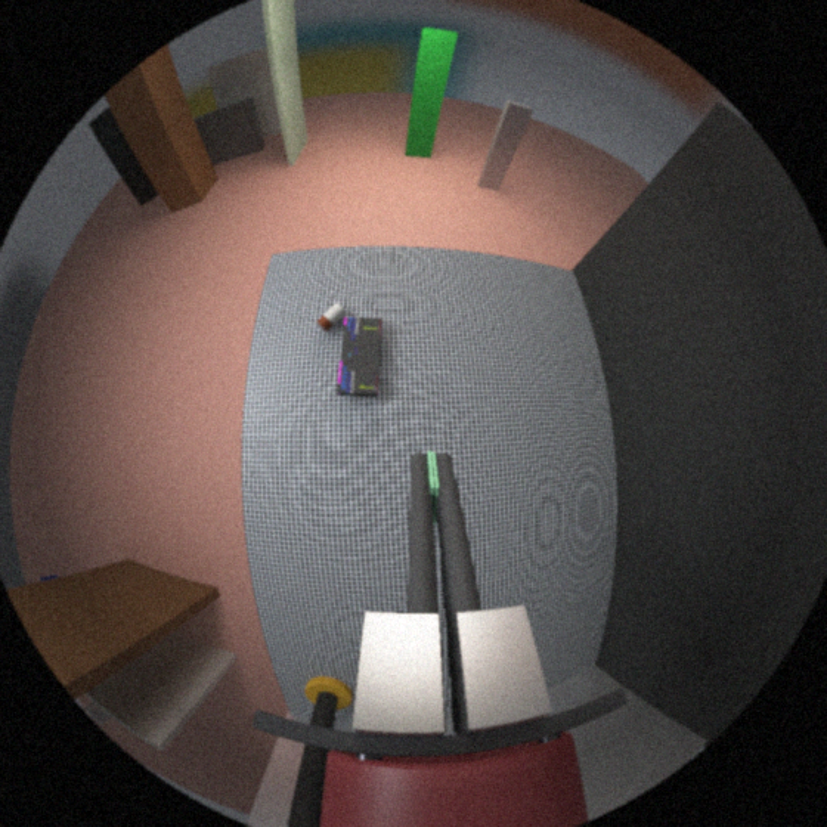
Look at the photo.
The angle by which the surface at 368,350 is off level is 0 deg.
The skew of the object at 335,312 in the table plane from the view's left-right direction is 50 deg.
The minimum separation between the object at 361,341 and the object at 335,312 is 1 centimeter.
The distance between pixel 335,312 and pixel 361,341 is 7 centimeters.
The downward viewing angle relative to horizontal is 77 deg.
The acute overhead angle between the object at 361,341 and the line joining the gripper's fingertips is 90 deg.
